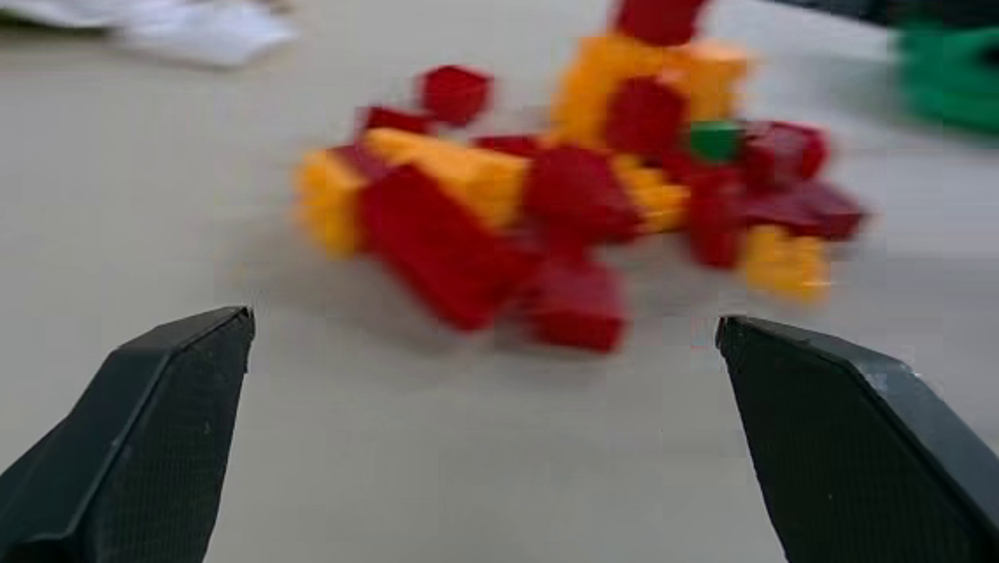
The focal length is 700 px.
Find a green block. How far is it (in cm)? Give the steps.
Location: (712, 141)
Endpoints: (689, 142), (738, 142)
Size in the image = 738 - 689 = 49 px
Real size ≈ 2.5 cm
Distance from the camera = focal length × real size / size in the image = 700 × 2.5 / 49 = 35.7 cm
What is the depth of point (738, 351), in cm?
9.8
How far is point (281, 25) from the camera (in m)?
0.457
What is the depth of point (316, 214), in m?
0.273
